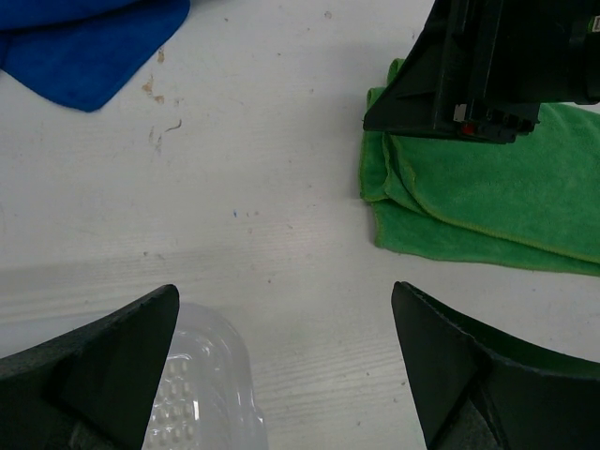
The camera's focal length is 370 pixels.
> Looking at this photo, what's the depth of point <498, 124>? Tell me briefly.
The z-distance from the camera to point <498, 124> is 21.8 centimeters.
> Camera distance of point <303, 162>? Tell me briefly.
In this image, the depth of point <303, 162> is roughly 32.5 centimeters.
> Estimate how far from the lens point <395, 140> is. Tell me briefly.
The camera sees point <395, 140> at a depth of 31.8 centimeters.
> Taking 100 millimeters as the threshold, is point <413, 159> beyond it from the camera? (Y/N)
Y
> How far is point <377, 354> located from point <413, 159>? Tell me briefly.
Point <413, 159> lies at a distance from point <377, 354> of about 17.4 centimeters.
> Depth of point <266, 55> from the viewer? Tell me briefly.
The distance between the lens and point <266, 55> is 33.5 centimeters.
